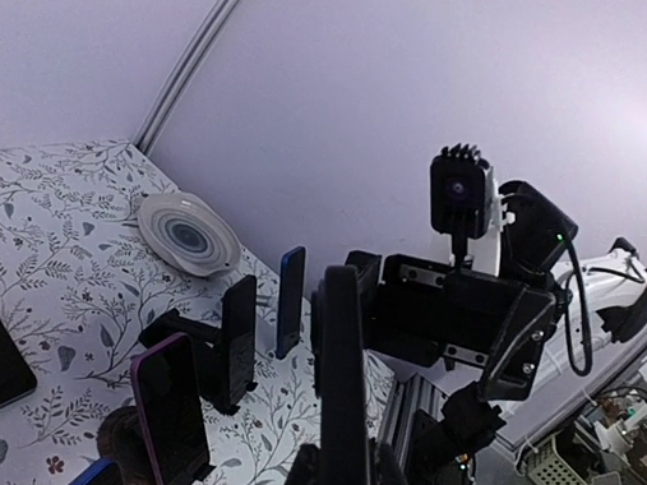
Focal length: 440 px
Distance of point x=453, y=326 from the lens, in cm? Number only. 27.4
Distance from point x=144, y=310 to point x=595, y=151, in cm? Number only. 73.7
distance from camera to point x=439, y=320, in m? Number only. 0.278
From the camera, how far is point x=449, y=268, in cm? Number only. 27.9
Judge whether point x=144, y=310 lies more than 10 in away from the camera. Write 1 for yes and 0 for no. 1
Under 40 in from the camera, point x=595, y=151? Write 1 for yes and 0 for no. 1
